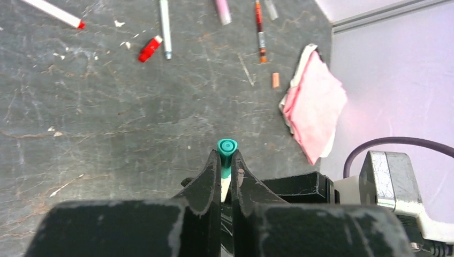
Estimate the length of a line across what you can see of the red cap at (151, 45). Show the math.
True span ~ 4.1 cm
Opposite edges: (139, 60), (160, 37)
Span in the image = sqrt((160 - 139)**2 + (60 - 37)**2) = 31 px
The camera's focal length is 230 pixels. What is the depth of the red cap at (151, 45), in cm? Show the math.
Distance from the camera = focal length * true span / span in the image = 230 * 4.1 / 31 = 30.4 cm
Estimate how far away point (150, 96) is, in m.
0.30
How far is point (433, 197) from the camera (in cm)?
52.3
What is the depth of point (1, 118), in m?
0.20
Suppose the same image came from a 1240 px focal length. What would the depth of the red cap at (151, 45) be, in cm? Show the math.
Distance from the camera = focal length * true span / span in the image = 1240 * 4.1 / 31 = 164.0 cm
